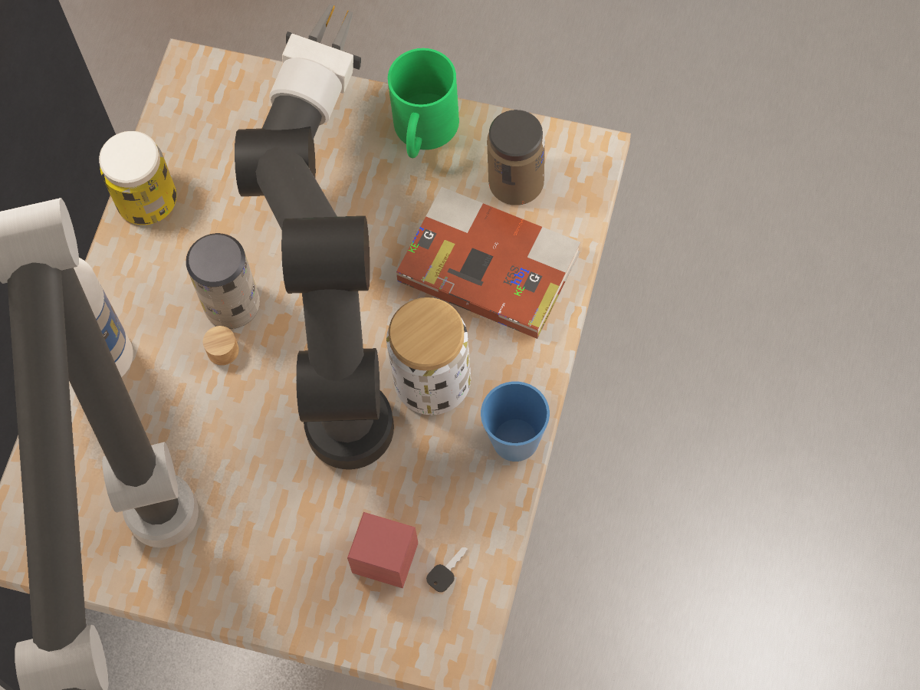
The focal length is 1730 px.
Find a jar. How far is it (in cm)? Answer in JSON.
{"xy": [429, 356], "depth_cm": 183.2}
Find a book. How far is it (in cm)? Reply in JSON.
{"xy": [488, 262], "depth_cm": 200.2}
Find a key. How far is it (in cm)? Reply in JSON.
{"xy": [444, 573], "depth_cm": 187.8}
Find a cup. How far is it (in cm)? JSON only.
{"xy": [515, 419], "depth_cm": 194.5}
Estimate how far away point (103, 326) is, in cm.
187.6
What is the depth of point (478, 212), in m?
2.03
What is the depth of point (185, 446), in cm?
195.1
